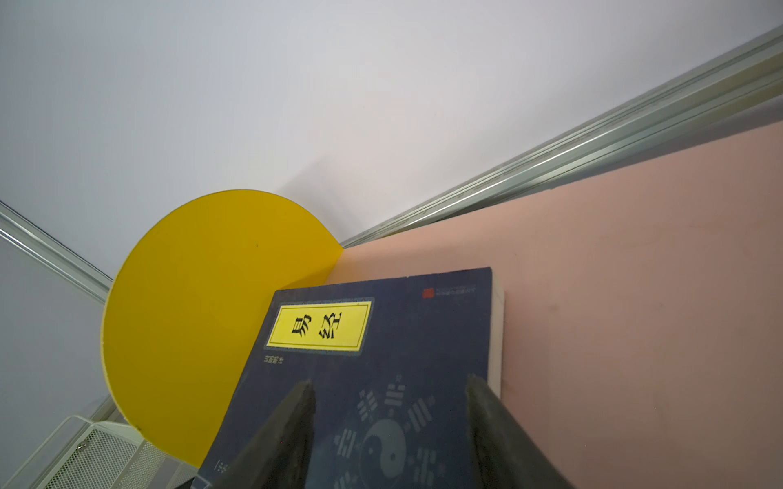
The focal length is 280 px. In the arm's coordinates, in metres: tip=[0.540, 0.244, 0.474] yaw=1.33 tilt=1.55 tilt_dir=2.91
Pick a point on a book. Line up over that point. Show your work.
Book: pixel (387, 342)
Where the gripper would land: (430, 439)
Offset right in the picture ≈ -0.012 m
Offset up in the picture ≈ 0.044 m
Picture right, in the arm's axes = (cos(yaw), sin(yaw)) = (cos(1.33), sin(1.33)) = (0.238, 0.971)
Picture up, in the arm's axes = (-sin(yaw), cos(yaw)) = (-0.971, 0.238)
Move = offset right × picture right + offset up × picture up = -0.012 × (0.238, 0.971) + 0.044 × (-0.971, 0.238) = (-0.046, -0.001) m
Goal = tip + move = (0.540, 0.244) + (-0.046, -0.001) = (0.494, 0.243) m
Distance to move = √((-0.046)² + (-0.001)²) = 0.046 m
Lined up already (within 0.02 m)? 0.046 ≥ 0.02, so no
